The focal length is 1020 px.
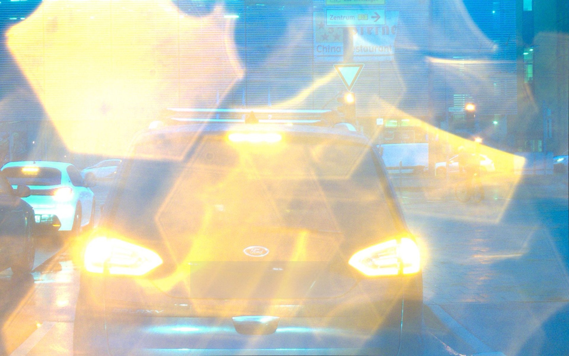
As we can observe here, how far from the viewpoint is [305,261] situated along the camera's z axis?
4712 mm

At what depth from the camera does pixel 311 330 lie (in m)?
4.69

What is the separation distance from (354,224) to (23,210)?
45.0 ft

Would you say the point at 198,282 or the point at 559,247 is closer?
the point at 198,282

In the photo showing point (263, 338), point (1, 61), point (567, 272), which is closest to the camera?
point (263, 338)

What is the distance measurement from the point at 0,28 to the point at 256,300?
22651 mm

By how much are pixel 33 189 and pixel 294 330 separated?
44.9 feet

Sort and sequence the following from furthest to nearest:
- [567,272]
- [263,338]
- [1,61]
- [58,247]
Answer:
[1,61] → [58,247] → [567,272] → [263,338]

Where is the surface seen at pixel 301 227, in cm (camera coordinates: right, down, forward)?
(9, 25, 475)

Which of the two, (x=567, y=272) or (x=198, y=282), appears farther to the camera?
(x=567, y=272)

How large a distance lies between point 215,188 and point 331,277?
2.22ft

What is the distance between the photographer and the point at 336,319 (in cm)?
472

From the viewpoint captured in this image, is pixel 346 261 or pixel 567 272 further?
pixel 567 272

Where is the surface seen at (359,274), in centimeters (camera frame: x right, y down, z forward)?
(35, 46, 469)

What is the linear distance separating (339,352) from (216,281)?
65 cm

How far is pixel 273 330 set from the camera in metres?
4.68

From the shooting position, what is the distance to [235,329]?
15.4 feet

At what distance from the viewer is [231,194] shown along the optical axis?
15.7 ft

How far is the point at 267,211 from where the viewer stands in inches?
186

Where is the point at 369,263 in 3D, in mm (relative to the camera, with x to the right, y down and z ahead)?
(409, 416, 4783)

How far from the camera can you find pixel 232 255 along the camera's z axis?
4.71 meters

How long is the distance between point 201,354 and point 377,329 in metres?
0.84

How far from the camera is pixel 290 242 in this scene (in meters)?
4.73
